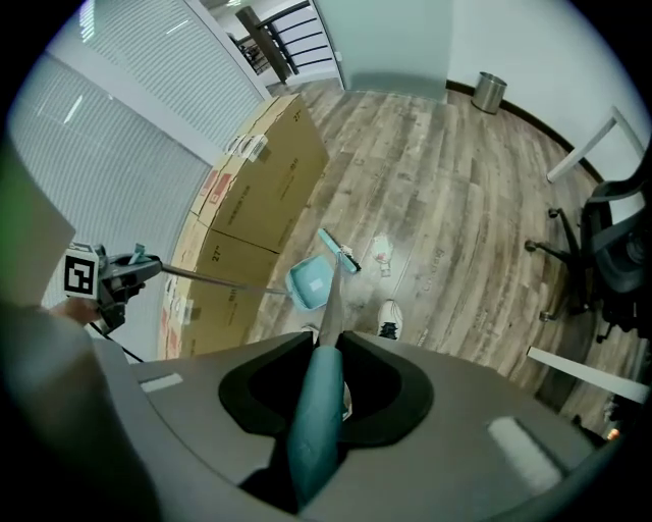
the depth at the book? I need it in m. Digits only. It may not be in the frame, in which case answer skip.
skip
the depth at the surface at (261, 148)? I need it in m. Digits only.
0.482
In this photo, does the surface at (210, 200) lie less than 1 meter from the point the shot was taken from?
yes
Next, the distance between the dustpan at (310, 280) and the surface at (223, 312). I need it in m. Digits only. It may not be in the frame, in which case answer skip.
0.447
